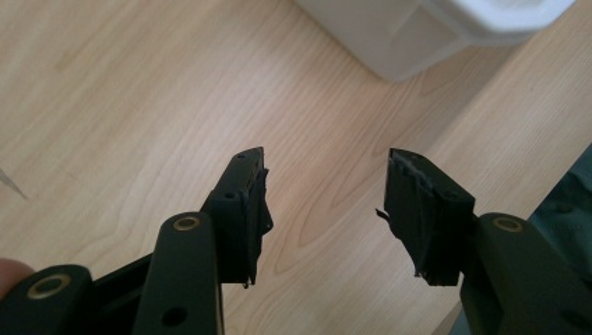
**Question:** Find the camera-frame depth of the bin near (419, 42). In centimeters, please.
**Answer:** About 15.5 centimeters

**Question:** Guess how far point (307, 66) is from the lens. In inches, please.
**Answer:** About 8.9 inches

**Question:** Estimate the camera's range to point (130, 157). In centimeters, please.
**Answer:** About 22.6 centimeters

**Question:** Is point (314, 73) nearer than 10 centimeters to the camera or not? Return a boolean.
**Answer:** False

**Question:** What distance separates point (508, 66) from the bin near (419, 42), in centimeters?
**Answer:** About 12.7 centimeters

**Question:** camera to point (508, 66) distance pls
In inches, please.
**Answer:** About 9.1 inches

